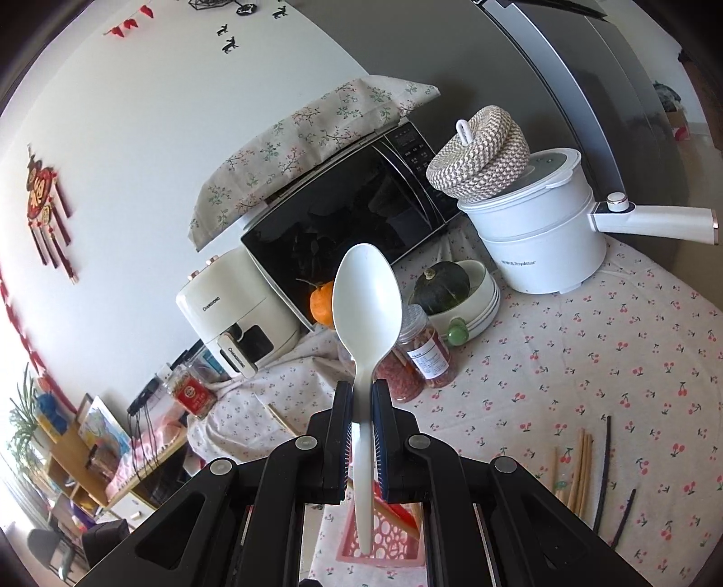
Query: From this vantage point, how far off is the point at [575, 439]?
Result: ~19.9 centimetres
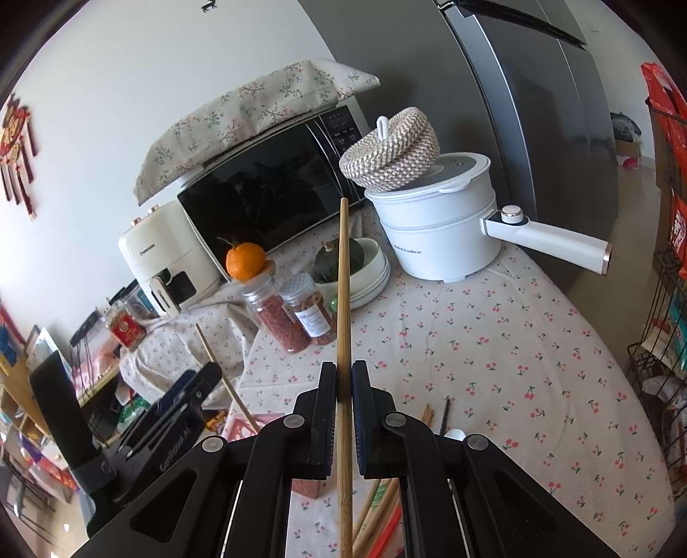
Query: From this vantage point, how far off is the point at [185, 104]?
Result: ~57.8 centimetres
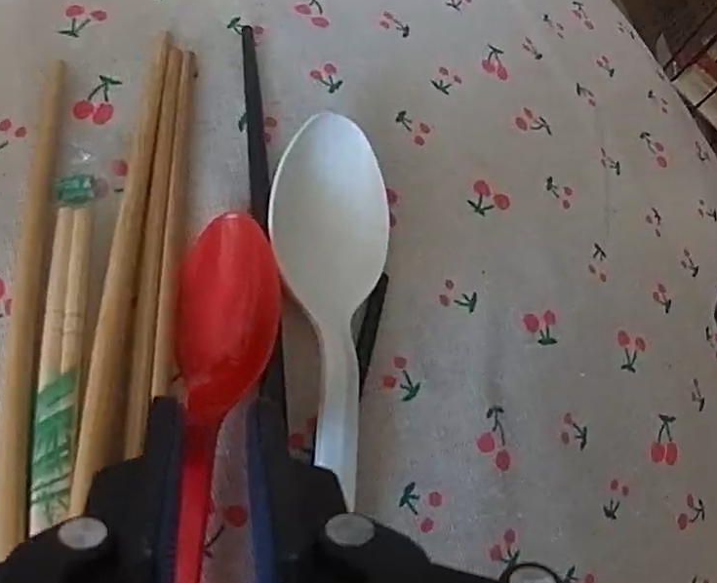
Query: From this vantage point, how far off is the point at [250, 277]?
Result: ~13.9 centimetres
